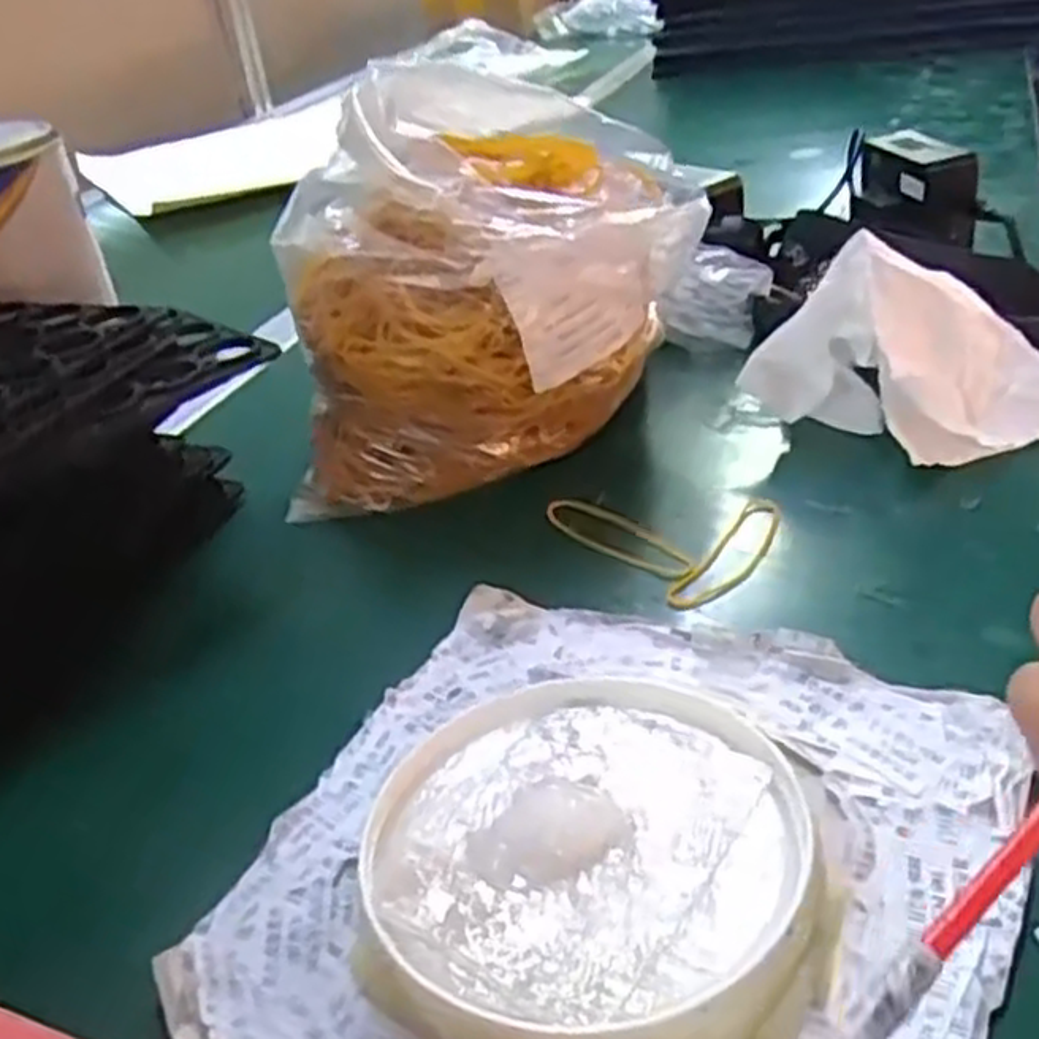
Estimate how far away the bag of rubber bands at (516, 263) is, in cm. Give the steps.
Edges: (442, 59), (442, 500)
Real size ≈ 20.1 cm
Size in the image = 500 − 59 = 441 px
Focal length ≈ 1070 px
Distance from the camera = focal length × real size ÷ size in the image = 1070 × 20.1 ÷ 441 = 48.8 cm
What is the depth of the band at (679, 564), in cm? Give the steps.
Edges: (546, 518), (782, 518)
Real size ≈ 9.8 cm
Size in the image = 782 − 546 = 236 px
Distance from the camera = focal length × real size ÷ size in the image = 1070 × 9.8 ÷ 236 = 44.4 cm
